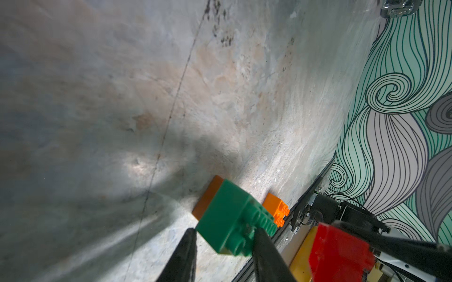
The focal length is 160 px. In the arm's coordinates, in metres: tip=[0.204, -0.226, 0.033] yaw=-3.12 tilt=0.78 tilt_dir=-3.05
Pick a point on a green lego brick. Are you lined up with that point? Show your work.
Green lego brick: pixel (232, 220)
Going straight down, the gripper lands at: (223, 233)
Offset right in the picture ≈ 0.003 m
Offset up in the picture ≈ 0.012 m
Picture right, in the arm's axes = (cos(yaw), sin(yaw)) = (cos(-3.12), sin(-3.12)) = (-1.000, -0.022)
Picture up, in the arm's axes = (-sin(yaw), cos(yaw)) = (0.022, -1.000)
Move = offset right · picture right + offset up · picture up = 0.003 · (-1.000, -0.022) + 0.012 · (0.022, -1.000) = (-0.003, -0.012) m
New position = tip + move = (0.204, -0.226) + (-0.003, -0.012) = (0.201, -0.238) m
Distance to move = √((-0.003)² + (-0.012)²) = 0.012 m
Lined up (within 0.02 m)? 0.012 < 0.02, so yes
